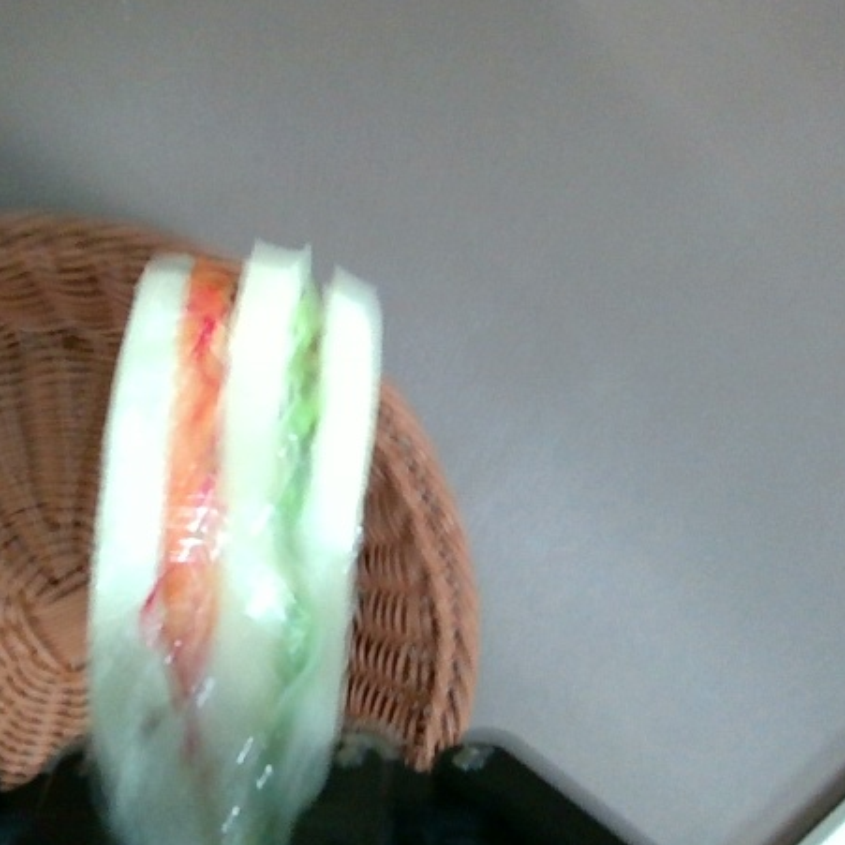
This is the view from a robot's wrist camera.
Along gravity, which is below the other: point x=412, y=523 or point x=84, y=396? point x=84, y=396
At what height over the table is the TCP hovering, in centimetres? 14.0
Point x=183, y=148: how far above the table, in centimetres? 0.0
